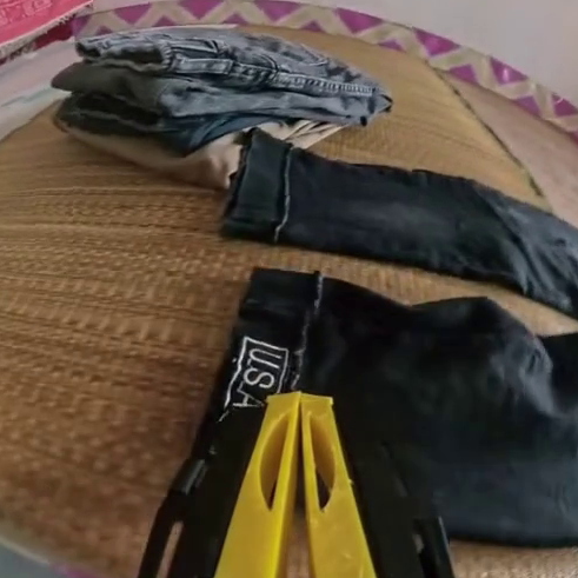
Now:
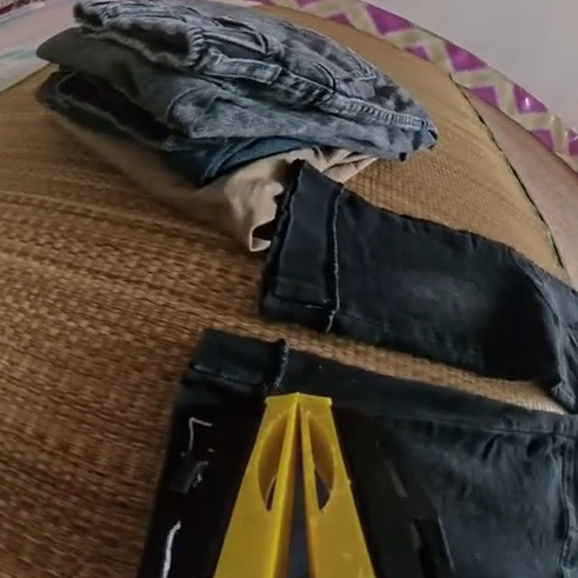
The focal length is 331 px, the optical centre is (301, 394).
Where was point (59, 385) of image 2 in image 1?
[88, 290]
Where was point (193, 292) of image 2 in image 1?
[187, 224]
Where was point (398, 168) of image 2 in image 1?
[362, 132]
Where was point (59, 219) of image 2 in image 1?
[84, 198]
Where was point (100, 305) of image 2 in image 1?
[120, 242]
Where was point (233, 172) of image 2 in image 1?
[212, 141]
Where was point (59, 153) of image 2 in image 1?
[79, 159]
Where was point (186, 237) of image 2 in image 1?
[182, 193]
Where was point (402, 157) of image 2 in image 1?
[363, 122]
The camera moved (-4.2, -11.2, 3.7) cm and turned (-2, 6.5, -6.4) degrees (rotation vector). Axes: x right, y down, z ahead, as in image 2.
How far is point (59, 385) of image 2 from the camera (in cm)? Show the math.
Same point in image 1: (88, 290)
Lens distortion: too large to triangulate
Depth by eye ≈ 17.9 cm
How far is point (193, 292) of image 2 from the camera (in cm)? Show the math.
Same point in image 1: (187, 224)
Lens distortion: too large to triangulate
Depth by eye ≈ 23.1 cm
